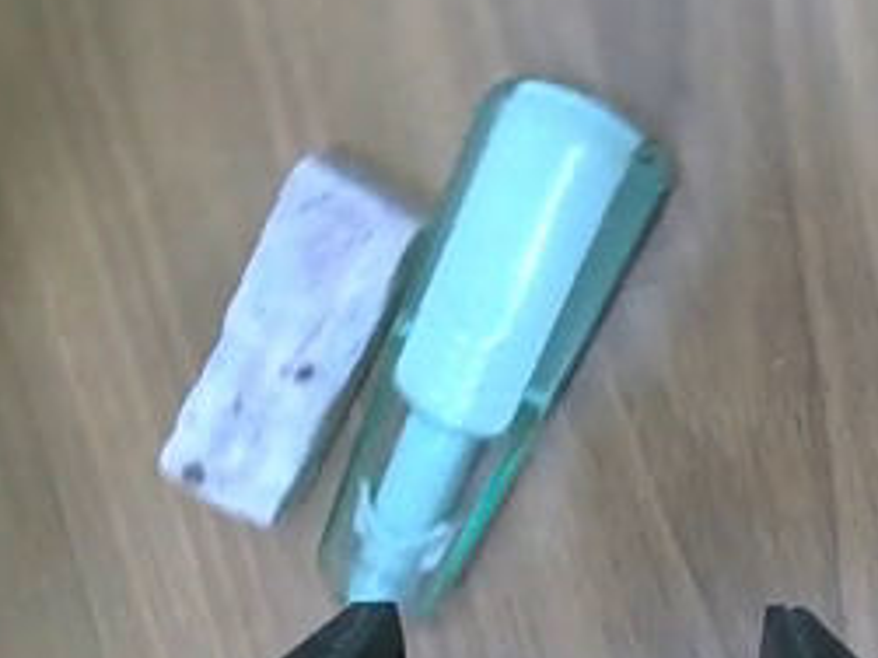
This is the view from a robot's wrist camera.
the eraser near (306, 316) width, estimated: 2.1 cm
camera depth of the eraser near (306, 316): 19.9 cm
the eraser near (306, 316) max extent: 5.3 cm
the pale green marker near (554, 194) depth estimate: 18.3 cm
